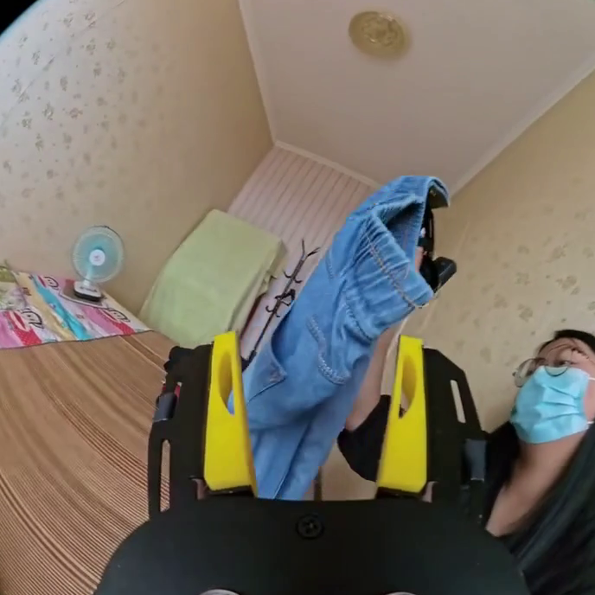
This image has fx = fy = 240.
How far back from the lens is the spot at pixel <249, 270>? 235.8 cm.
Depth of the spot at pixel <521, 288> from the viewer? 67.0 cm.
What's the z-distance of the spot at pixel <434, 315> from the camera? 135.4 cm.
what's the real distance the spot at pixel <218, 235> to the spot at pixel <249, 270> 52.3 cm.
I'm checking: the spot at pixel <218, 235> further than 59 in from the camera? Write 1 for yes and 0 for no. 1
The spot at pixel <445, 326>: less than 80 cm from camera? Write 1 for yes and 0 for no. 0
